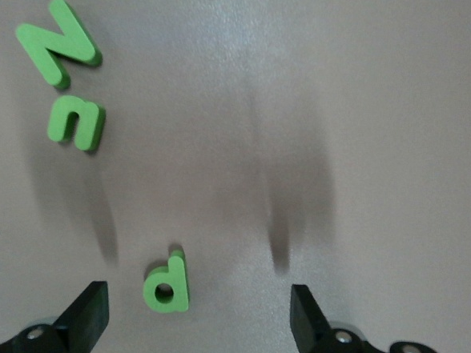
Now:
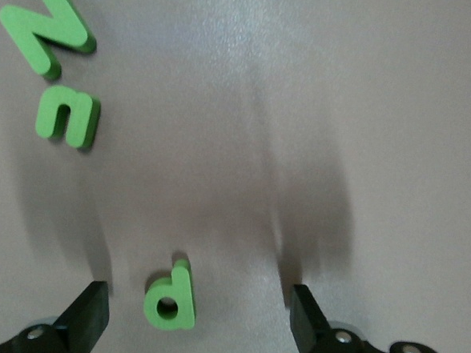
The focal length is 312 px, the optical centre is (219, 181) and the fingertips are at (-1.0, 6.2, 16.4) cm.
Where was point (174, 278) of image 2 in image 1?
[170, 267]
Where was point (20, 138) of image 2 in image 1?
[33, 141]
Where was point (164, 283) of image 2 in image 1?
[161, 271]
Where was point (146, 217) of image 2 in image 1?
[145, 212]
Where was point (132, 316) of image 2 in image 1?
[133, 300]
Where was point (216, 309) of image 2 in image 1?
[207, 295]
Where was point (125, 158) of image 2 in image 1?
[127, 159]
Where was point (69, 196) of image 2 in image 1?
[76, 193]
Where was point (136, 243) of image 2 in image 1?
[137, 236]
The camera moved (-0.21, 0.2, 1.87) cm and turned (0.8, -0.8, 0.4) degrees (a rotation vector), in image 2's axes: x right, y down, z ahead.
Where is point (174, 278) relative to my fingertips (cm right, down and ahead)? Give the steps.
In image 1: (170, 267)
Lens distortion: small
Corrected for the turn = (170, 267) rotated by (-0.8, 0.8, -0.4) degrees = (175, 272)
Disparity in y = 272 - 278 = -6 px, too small to triangulate
Depth ≈ 14.5 cm
Right of the camera = (x - centre x) × depth / focal length = (174 - 219) × 14.5 / 312 = -2.1 cm
Down from the camera = (y - centre y) × depth / focal length = (278 - 181) × 14.5 / 312 = 4.5 cm
Offset = (right, down, depth) - fingertips = (-2.1, 4.5, 14.5) - (-1.0, 6.2, 16.4) = (-1.1, -1.7, -1.9) cm
Would closing now pinch that exact spot? no
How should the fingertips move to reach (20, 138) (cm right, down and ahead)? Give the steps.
In image 1: (33, 141)
Lens distortion: small
Corrected for the turn = (33, 141) rotated by (-0.8, 0.8, -0.4) degrees = (39, 147)
Disparity in x = 39 - 20 = 19 px
Pixels from centre = 39 - 219 = -180 px
Depth = (focal length × move right - pixels from centre × move ahead) / disparity = (312 × (-0.21) - (-180) × 1.87) / 19 = (-65.52 - (-336.6)) / 19 = 271.08 / 19 = 14.3 cm
Right of the camera ≈ -9.3 cm
Down from the camera ≈ -2.0 cm
Offset = (right, down, depth) - fingertips = (-9.3, -2.0, 14.3) - (-1.0, 6.2, 16.4) = (-8.3, -8.2, -2.1) cm
Would closing now pinch that exact spot? no
